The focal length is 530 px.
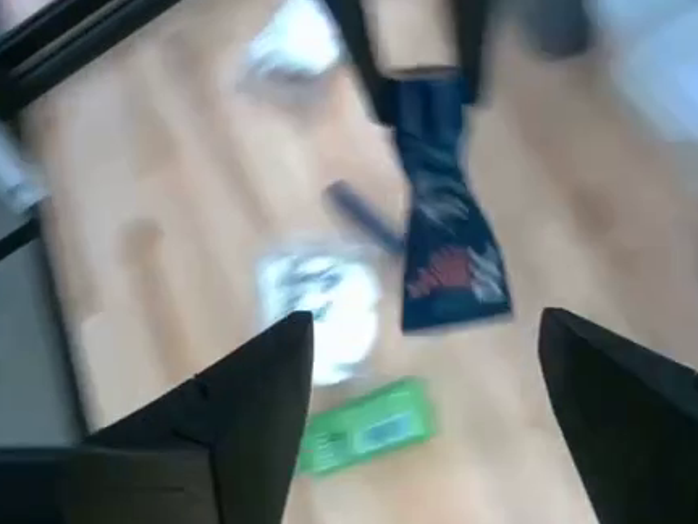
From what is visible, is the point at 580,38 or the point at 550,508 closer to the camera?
the point at 550,508

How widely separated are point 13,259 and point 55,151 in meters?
0.103

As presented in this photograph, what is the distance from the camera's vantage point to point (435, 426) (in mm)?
316

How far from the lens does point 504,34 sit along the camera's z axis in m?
0.366

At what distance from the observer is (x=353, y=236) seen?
367mm

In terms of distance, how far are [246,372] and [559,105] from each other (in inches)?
12.84

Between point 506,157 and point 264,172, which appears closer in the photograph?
point 506,157

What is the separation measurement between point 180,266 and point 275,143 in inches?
4.69

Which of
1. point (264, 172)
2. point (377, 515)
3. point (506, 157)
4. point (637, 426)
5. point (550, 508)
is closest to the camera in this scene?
point (637, 426)

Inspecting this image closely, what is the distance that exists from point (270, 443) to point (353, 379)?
266mm

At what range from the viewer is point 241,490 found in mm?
71

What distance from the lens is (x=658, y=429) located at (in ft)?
0.236

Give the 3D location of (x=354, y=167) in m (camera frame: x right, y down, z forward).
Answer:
(0.005, -0.069, 0.382)

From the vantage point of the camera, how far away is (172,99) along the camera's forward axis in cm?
46.1

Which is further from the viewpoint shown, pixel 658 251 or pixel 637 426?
pixel 658 251

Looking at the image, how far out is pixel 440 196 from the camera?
18.1 centimetres

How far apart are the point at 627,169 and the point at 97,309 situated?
400mm

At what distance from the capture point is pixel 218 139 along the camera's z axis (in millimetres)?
431

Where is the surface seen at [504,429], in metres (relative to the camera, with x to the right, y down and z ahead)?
(0.091, 0.097, 0.303)

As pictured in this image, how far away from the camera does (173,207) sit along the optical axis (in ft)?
1.409

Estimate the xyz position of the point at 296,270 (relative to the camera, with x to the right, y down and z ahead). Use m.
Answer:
(-0.035, 0.006, 0.362)

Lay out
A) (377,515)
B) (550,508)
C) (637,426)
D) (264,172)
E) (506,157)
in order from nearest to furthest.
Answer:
1. (637,426)
2. (550,508)
3. (377,515)
4. (506,157)
5. (264,172)
